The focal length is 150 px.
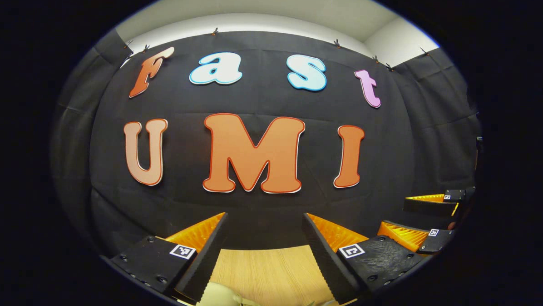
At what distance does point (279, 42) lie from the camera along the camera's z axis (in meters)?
0.386

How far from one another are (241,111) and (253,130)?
2.65 inches

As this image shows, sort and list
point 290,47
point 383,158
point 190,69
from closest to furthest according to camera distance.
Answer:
point 190,69 → point 290,47 → point 383,158

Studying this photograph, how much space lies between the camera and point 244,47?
364mm

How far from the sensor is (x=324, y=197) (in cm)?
41.8

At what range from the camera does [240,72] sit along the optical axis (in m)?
0.363

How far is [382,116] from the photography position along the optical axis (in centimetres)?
47.4

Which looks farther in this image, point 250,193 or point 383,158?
point 383,158

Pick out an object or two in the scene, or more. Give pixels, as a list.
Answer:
- pale wooden tabletop (265, 268)

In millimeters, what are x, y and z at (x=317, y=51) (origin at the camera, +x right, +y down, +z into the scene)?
(185, -449, 415)

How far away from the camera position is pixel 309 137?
40.2 cm

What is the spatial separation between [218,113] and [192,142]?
10.9cm

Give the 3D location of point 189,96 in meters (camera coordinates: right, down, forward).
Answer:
(-0.228, -0.181, 0.332)

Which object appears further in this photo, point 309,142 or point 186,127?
point 309,142

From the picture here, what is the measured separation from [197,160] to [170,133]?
0.117 meters

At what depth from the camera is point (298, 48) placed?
399 mm

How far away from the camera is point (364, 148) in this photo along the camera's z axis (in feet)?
1.470

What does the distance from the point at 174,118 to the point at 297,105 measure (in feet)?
1.157
